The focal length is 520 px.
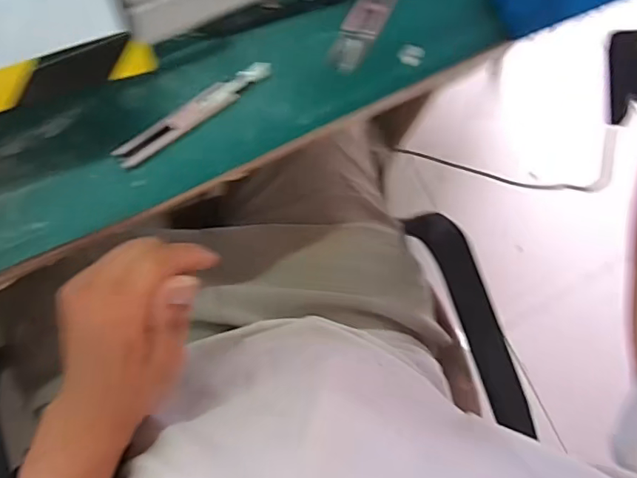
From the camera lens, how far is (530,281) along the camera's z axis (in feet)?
4.20

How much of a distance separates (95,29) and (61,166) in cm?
12.2

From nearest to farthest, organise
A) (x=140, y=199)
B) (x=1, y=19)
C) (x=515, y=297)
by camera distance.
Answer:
(x=1, y=19)
(x=140, y=199)
(x=515, y=297)

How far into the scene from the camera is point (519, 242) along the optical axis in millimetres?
1291

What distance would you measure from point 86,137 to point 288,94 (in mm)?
169

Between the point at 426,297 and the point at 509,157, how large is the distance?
854mm

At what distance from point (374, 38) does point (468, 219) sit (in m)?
0.97

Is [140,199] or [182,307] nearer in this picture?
[182,307]

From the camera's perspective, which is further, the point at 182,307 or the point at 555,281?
the point at 555,281

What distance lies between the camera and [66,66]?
1.293 feet

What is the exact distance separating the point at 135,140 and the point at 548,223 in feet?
3.49

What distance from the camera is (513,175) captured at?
1351 mm

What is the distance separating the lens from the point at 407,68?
1.503 ft

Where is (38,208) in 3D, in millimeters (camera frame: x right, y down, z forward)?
(-220, -24, 398)

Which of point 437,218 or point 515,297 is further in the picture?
point 515,297

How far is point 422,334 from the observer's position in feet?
1.94

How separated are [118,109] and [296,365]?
25.5cm

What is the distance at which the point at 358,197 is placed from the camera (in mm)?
593

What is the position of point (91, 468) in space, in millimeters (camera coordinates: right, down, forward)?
(-157, 159, 352)

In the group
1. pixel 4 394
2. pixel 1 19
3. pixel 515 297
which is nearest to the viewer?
pixel 1 19

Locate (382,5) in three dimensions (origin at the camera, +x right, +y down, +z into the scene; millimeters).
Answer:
(55, -202, 455)

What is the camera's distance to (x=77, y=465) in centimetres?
34.6

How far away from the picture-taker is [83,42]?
13.17 inches
